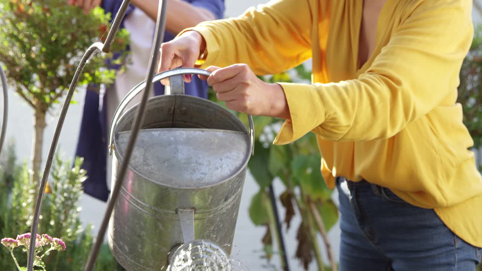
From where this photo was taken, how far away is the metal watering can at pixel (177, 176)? approximately 123.5 centimetres
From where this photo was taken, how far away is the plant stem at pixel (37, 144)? approximately 217.2 centimetres
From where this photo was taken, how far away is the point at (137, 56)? approximately 222.8 centimetres
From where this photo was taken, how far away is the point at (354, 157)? approximately 165.8 centimetres
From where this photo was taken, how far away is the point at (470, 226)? approximately 160.0 centimetres
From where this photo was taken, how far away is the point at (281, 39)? approximately 173.6 centimetres
